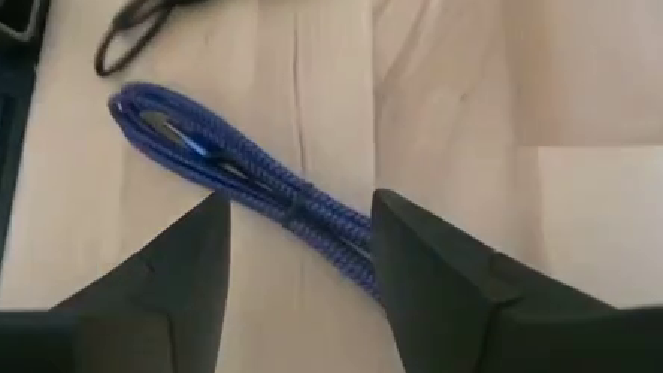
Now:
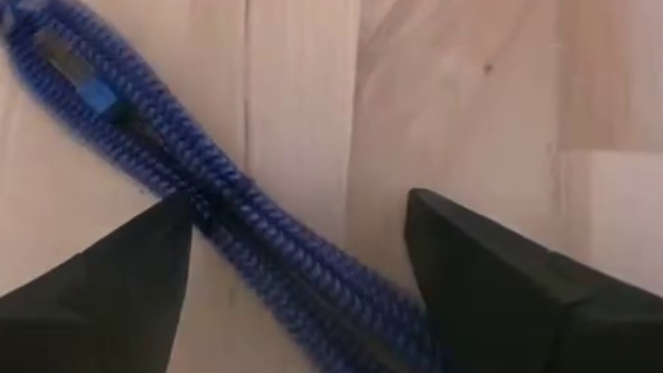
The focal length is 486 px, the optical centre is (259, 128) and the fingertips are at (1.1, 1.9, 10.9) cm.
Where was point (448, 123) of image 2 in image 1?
[440, 135]
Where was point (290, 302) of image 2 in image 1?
[348, 260]
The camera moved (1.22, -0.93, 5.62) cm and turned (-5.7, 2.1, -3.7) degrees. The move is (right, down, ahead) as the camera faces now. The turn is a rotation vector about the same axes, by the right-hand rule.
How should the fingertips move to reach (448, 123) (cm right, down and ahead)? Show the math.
Same point in image 1: (440, 135)
Lens distortion: small
Corrected for the turn = (440, 135) rotated by (5.7, -2.1, 3.7) degrees = (421, 98)
Disparity in x = 421 − 448 = -27 px
Pixels from centre = 421 − 259 = 162 px
Depth = (focal length × move right − pixels from centre × move ahead) / disparity = (486 × 1.22 − 162 × 5.62) / (-27) = (592.92 − 910.44) / (-27) = -317.52 / (-27) = 11.8 cm
Right of the camera = (x − centre x) × depth / focal length = (448 − 259) × 11.8 / 486 = 4.6 cm
Down from the camera = (y − centre y) × depth / focal length = (123 − 128) × 11.8 / 486 = -0.1 cm
Offset = (right, down, depth) − fingertips = (4.6, -0.1, 11.8) − (1.1, 1.9, 10.9) = (3.5, -2.0, 0.9) cm
Between the fingers? maybe
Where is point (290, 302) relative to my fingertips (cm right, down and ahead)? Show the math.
Same point in image 1: (348, 260)
Lens distortion: small
Corrected for the turn = (348, 260) rotated by (5.7, -2.1, 3.7) degrees = (321, 213)
Disparity in y = 213 − 302 = -89 px
Pixels from centre = 213 − 128 = 85 px
Depth = (focal length × move down − pixels from centre × move ahead) / disparity = (486 × (-0.93) − 85 × 5.62) / (-89) = (-451.98 − 477.7) / (-89) = -929.68 / (-89) = 10.4 cm
Right of the camera = (x − centre x) × depth / focal length = (290 − 259) × 10.4 / 486 = 0.7 cm
Down from the camera = (y − centre y) × depth / focal length = (302 − 128) × 10.4 / 486 = 3.7 cm
Offset = (right, down, depth) − fingertips = (0.7, 3.7, 10.4) − (1.1, 1.9, 10.9) = (-0.4, 1.8, -0.5) cm
Between the fingers? maybe
